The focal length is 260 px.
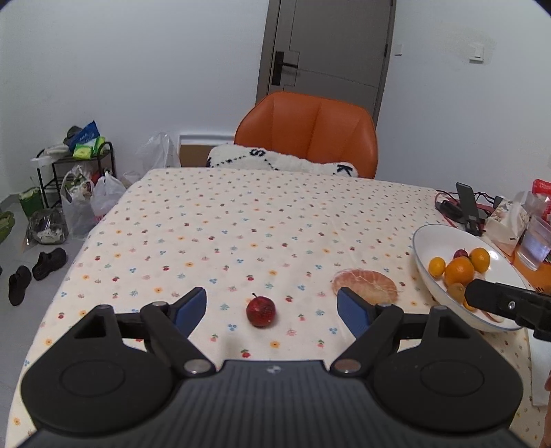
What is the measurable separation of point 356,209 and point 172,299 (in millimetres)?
329

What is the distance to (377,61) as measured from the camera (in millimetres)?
1421

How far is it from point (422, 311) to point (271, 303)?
16.9cm

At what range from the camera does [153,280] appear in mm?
234

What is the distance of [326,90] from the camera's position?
1.53 meters

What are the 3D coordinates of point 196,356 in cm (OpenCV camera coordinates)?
(-2.2, 3.6, 6.4)

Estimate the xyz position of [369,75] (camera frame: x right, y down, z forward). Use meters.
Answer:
(0.679, -1.094, 1.479)

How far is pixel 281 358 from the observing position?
0.606 feet

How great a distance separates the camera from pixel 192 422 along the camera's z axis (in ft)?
0.13

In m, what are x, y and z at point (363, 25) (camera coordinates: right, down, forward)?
(0.618, -1.409, 1.260)

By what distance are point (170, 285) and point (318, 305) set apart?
0.15 m

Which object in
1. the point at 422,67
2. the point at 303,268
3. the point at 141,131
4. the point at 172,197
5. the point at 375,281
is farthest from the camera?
the point at 141,131

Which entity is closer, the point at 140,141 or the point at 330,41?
the point at 330,41

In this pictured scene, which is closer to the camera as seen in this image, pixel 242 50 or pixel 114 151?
pixel 242 50

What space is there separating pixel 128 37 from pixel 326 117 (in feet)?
4.72

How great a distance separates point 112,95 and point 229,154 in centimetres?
127.2

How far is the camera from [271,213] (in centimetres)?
37.5

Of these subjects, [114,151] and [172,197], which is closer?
[172,197]

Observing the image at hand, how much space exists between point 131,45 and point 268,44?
89.9cm

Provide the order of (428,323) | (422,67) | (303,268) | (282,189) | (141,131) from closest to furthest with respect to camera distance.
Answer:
(428,323)
(303,268)
(282,189)
(422,67)
(141,131)

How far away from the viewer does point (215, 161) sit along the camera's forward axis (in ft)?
2.56

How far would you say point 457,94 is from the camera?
890 millimetres

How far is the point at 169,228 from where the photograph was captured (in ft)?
1.02
